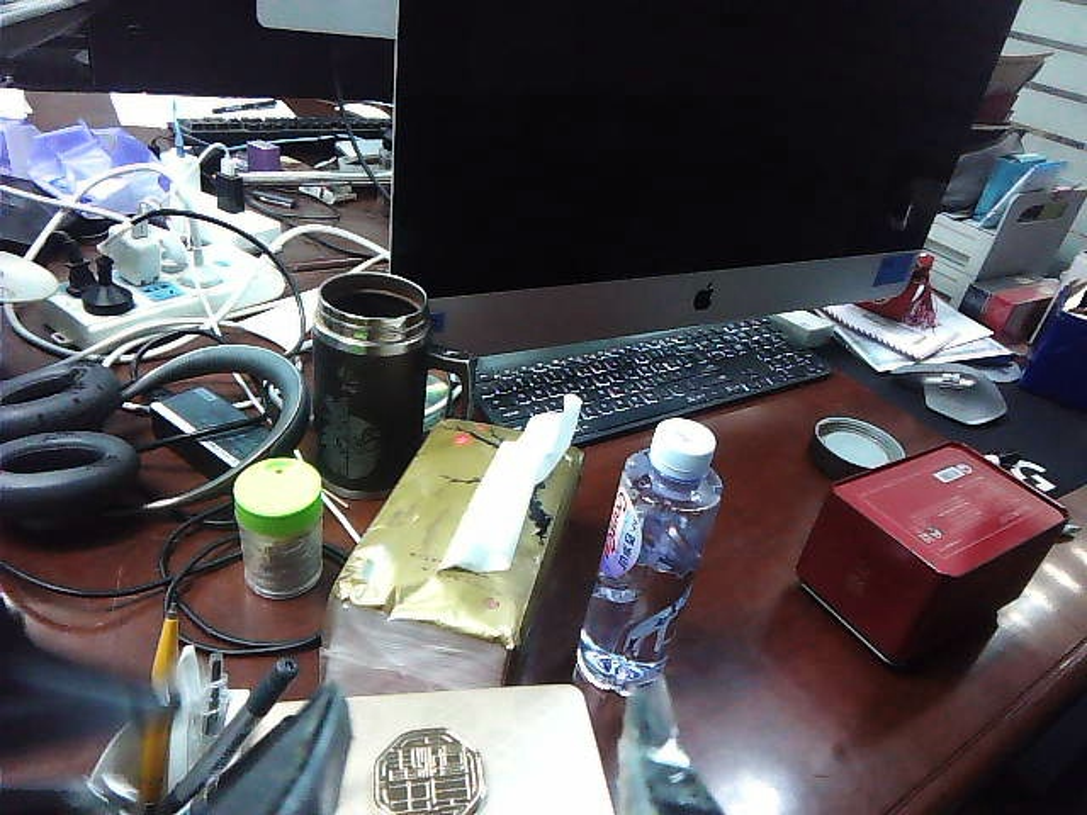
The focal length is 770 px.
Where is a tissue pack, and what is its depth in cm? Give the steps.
Pixel: (413, 623)
Edge pixels: (363, 537), (533, 595)
Size in the image = sqrt((533 - 363)^2 + (595 - 537)^2) = 180 px
Real size ≈ 10.1 cm
Depth = focal length * real size / size in the image = 770 * 10.1 / 180 = 43.2 cm
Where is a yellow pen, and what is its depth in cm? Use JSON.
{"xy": [157, 730], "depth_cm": 31.1}
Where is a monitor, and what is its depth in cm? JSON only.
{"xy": [617, 168], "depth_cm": 63.3}
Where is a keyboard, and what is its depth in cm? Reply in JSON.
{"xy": [639, 381], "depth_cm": 79.3}
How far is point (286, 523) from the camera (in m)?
0.464
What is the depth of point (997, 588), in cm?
54.2
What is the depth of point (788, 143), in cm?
71.3
